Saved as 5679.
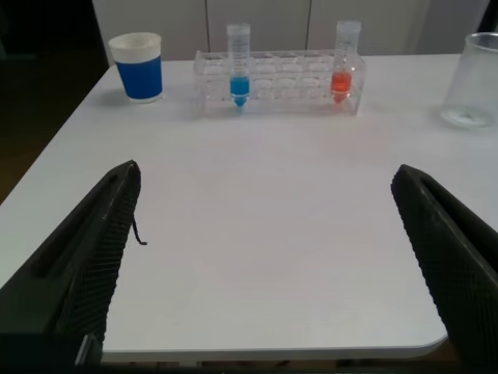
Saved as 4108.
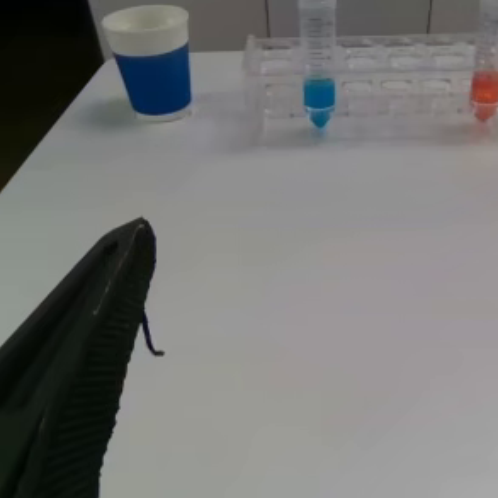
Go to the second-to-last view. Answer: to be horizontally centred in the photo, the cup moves right.
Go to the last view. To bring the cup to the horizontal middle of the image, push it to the right.
